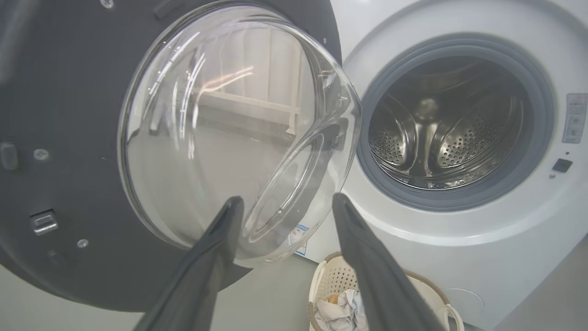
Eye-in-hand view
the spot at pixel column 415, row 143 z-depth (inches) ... 28.4
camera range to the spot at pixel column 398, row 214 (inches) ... 20.2
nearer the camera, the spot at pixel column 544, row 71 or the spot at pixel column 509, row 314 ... spot at pixel column 544, row 71
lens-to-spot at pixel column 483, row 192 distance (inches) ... 16.6
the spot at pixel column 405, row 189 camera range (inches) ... 19.6
